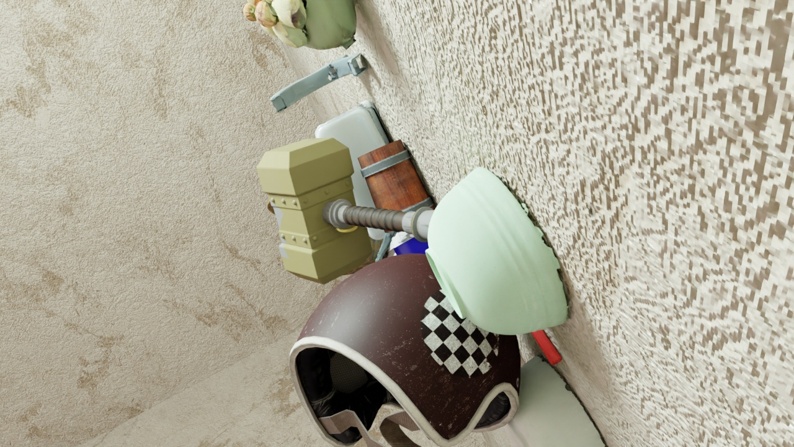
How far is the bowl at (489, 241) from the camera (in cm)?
48.8
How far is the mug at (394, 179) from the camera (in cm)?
81.5
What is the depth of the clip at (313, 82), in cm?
80.3
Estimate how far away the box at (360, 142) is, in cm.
91.7
